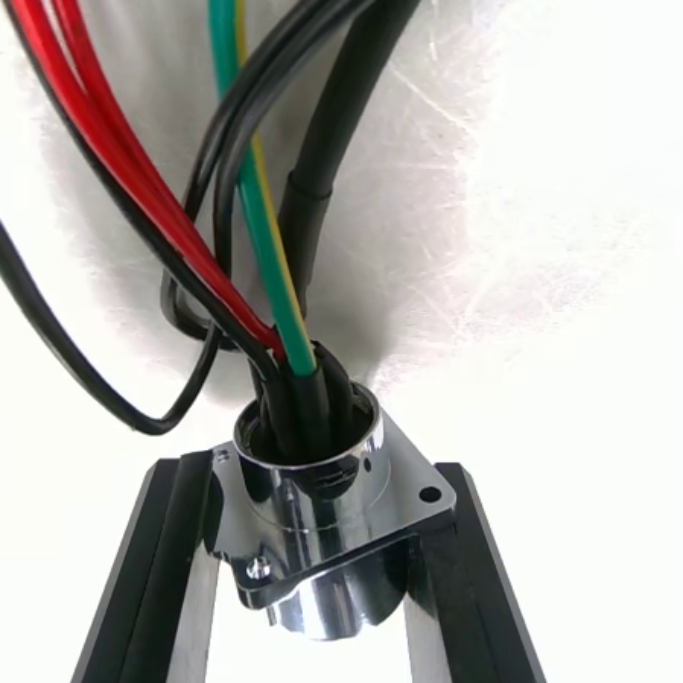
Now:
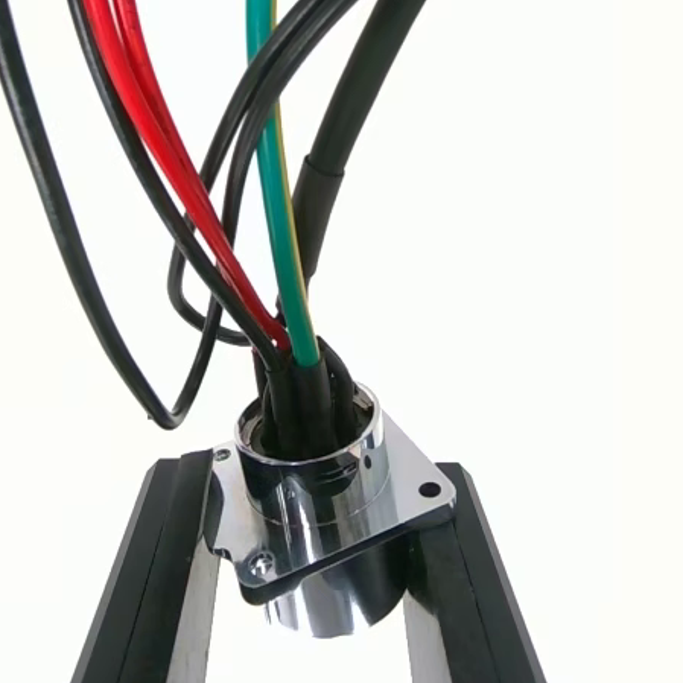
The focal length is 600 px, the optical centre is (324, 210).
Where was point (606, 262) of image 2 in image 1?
out of view
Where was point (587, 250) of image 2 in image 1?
out of view
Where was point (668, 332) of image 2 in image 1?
out of view
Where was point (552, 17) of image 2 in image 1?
out of view
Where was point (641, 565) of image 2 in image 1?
out of view
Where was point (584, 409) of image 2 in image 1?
out of view
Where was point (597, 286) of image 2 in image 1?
out of view
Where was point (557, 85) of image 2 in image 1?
out of view
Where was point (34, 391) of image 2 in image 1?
out of view
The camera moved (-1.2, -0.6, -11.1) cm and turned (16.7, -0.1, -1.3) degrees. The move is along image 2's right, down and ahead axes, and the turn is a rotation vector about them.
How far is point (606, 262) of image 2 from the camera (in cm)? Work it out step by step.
In image 1: out of view, so can't triangulate
Depth by eye ≈ 17.6 cm
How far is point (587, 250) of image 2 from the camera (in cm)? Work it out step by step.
In image 1: out of view, so can't triangulate
Depth by eye ≈ 17.4 cm
